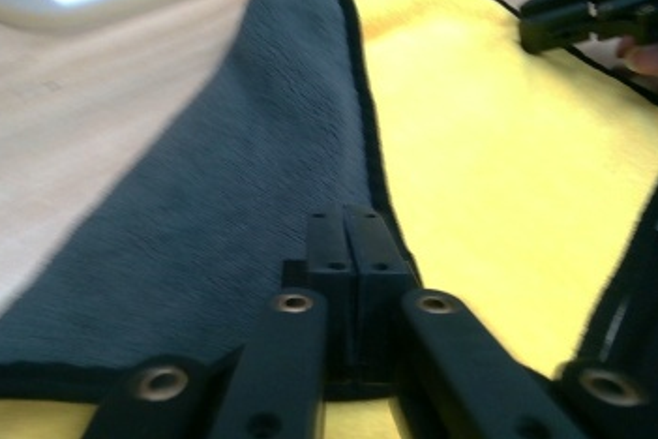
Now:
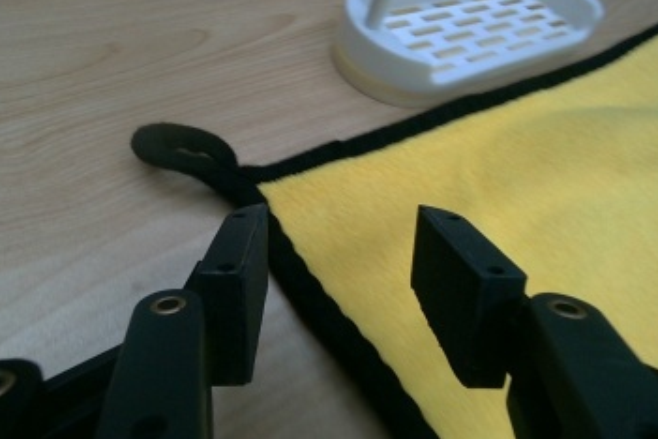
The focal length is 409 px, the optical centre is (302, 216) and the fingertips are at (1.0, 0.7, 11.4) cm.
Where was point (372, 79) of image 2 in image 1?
[2, 8]
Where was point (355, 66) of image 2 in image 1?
out of view
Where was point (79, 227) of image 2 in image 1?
out of view
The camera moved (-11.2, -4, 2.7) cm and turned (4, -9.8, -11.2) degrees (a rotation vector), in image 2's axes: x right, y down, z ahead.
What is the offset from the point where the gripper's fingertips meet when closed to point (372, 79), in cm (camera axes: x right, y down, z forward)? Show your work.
Same point in image 1: (2, 8)
Lens distortion: small
With the camera's turn undone = (2, 8) rotated by (-4, 9.8, 11.2) degrees = (142, 19)
Shift in x = 142 - 372 = -230 px
Pixels from centre = 142 - 302 = -160 px
Depth = (focal length * move right - pixels from centre * move ahead) / shift = (409 * (-11.2) - (-160) * 2.7) / (-230) = (-4580.8 - (-432)) / (-230) = -4148.8 / (-230) = 18.0 cm
Right of the camera = (x - centre x) * depth / focal length = (372 - 302) * 18.0 / 409 = 3.1 cm
Down from the camera = (y - centre y) * depth / focal length = (79 - 216) * 18.0 / 409 = -6.0 cm
Offset = (right, down, depth) - fingertips = (3.1, -6.0, 18.0) - (1.0, 0.7, 11.4) = (2.1, -6.7, 6.6) cm
Would the fingertips close on that exact spot? no
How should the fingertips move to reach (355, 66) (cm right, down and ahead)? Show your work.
Same point in image 1: out of view, so can't triangulate
Estimated depth ≈ 18.4 cm
Right of the camera = (x - centre x) * depth / focal length = (355 - 302) * 18.4 / 409 = 2.4 cm
Down from the camera = (y - centre y) * depth / focal length = (66 - 216) * 18.4 / 409 = -6.7 cm
Offset = (right, down, depth) - fingertips = (2.4, -6.7, 18.4) - (1.0, 0.7, 11.4) = (1.4, -7.4, 7.0) cm
Would the fingertips close on that exact spot? no
